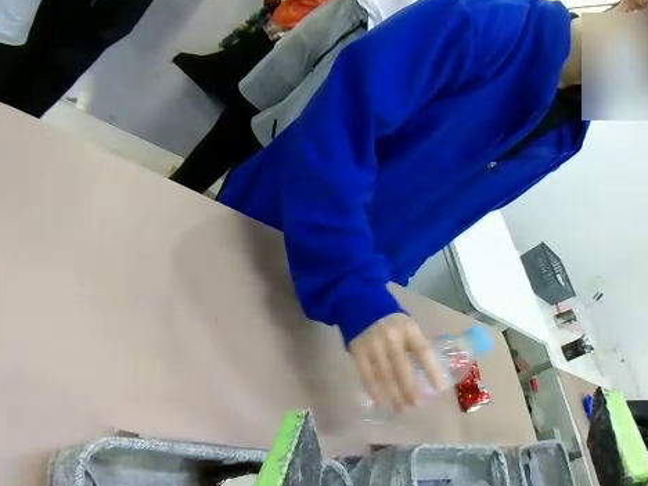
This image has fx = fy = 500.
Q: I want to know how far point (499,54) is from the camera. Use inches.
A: About 21.3 in
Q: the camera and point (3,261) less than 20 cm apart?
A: No
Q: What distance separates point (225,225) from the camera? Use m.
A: About 0.574 m
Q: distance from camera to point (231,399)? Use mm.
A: About 469 mm
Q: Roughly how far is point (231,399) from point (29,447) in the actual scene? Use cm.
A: About 20.8 cm
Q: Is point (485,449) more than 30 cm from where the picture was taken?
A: Yes
